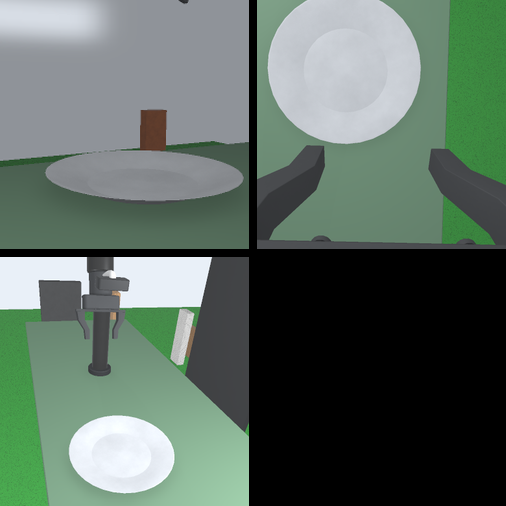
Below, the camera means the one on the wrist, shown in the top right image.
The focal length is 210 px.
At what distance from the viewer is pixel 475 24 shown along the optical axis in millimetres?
1415

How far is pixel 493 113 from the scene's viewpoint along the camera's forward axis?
1.432 metres

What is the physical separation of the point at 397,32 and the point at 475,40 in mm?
1250

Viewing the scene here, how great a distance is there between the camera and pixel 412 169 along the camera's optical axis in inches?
15.81

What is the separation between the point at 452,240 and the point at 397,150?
130.4 cm

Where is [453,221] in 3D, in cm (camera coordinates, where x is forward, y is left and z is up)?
(140.4, -46.9, -63.2)

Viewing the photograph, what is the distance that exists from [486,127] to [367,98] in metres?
1.261

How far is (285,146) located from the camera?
1.223 feet

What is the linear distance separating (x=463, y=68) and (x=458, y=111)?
0.279 meters

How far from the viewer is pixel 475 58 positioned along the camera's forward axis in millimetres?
1416

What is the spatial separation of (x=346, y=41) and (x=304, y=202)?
1.008ft

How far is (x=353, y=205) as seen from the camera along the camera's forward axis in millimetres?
388

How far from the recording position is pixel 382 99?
1.271 ft

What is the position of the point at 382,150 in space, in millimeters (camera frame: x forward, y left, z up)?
(395, -2, -48)

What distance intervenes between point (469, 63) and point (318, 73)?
1281 mm

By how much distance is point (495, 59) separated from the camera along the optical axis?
143.3 centimetres

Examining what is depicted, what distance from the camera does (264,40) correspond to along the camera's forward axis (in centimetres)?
36.7

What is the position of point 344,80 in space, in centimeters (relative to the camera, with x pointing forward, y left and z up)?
(38.1, 7.0, 8.1)
